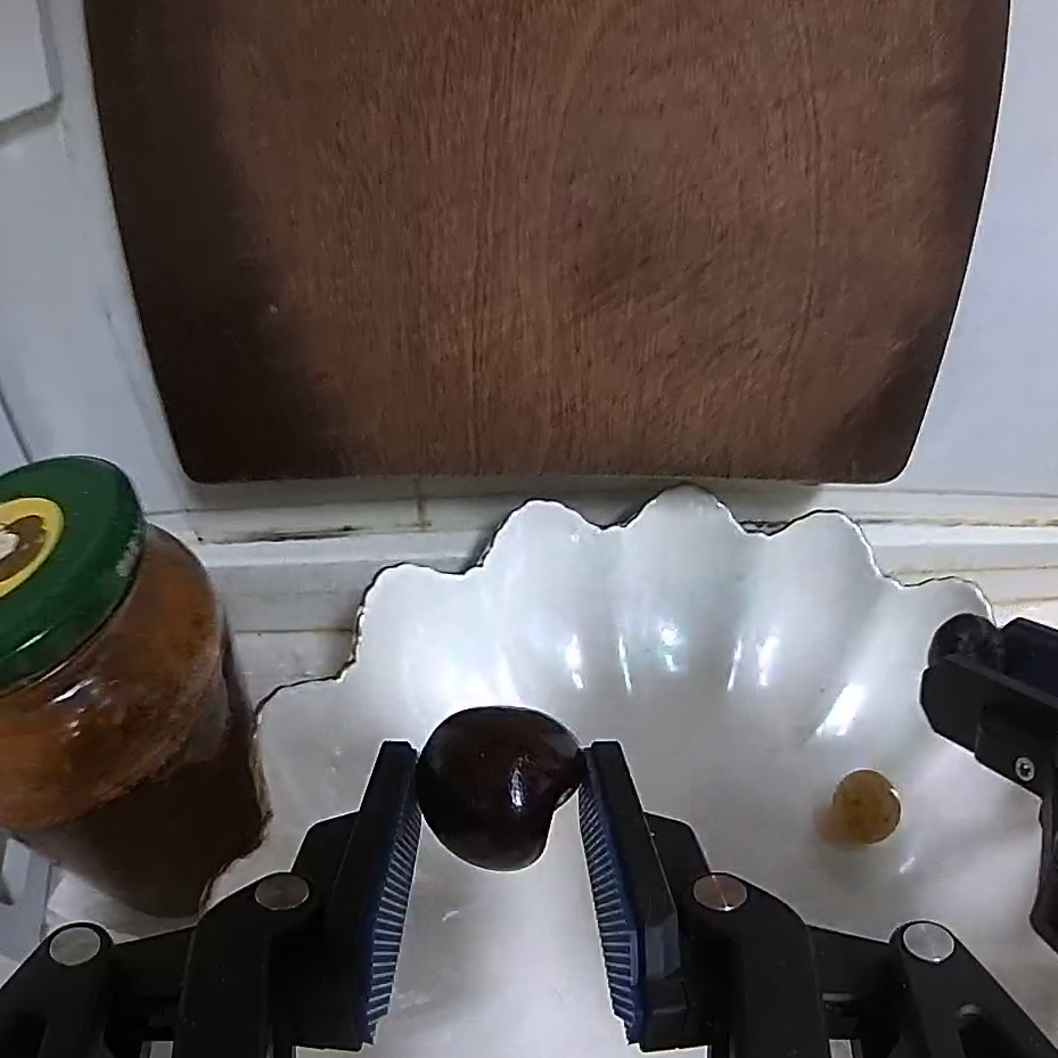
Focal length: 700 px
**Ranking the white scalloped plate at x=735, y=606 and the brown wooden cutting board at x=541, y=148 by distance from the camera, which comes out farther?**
the white scalloped plate

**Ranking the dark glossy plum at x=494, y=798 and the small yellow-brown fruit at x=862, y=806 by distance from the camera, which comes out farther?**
the small yellow-brown fruit

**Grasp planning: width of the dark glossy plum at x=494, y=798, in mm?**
about 24 mm

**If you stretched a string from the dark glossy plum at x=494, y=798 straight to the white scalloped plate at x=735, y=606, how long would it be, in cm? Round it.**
about 19 cm

